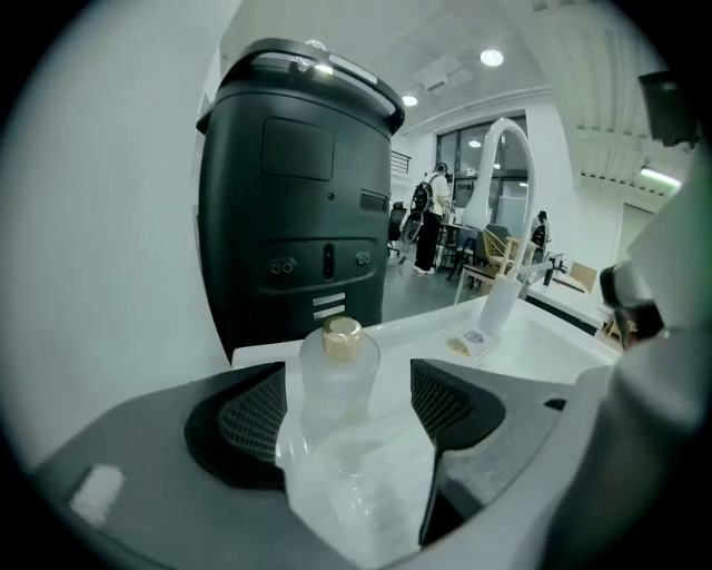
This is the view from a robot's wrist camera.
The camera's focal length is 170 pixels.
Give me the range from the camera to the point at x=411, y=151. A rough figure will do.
573 cm
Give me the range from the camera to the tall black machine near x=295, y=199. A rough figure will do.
32 cm
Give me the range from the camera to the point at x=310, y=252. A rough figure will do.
38 cm
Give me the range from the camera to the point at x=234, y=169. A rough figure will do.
25 cm
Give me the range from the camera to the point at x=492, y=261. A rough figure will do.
131 cm
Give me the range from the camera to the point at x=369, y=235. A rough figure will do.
48 cm
